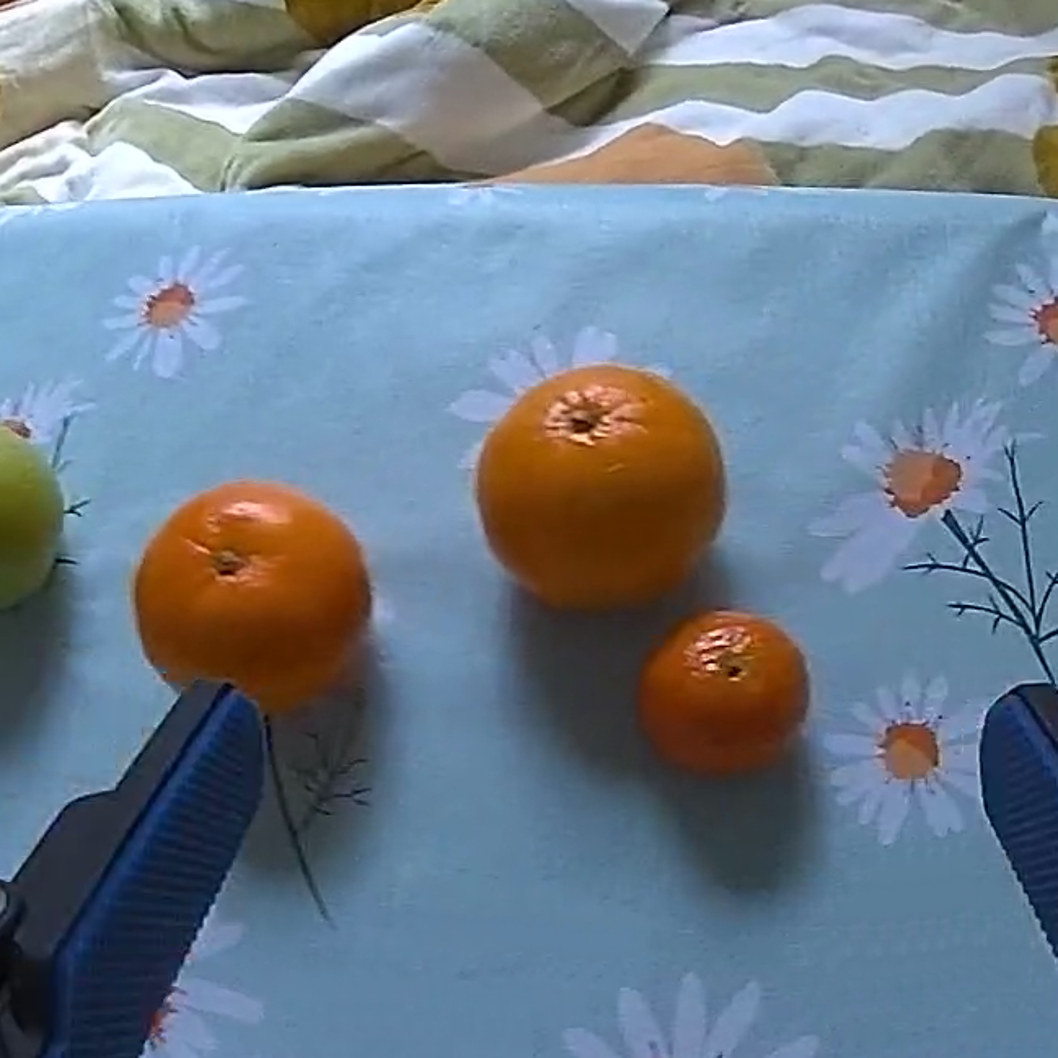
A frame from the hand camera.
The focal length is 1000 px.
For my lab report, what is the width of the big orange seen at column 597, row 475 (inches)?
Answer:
2 inches
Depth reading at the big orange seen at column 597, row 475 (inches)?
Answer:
8 inches
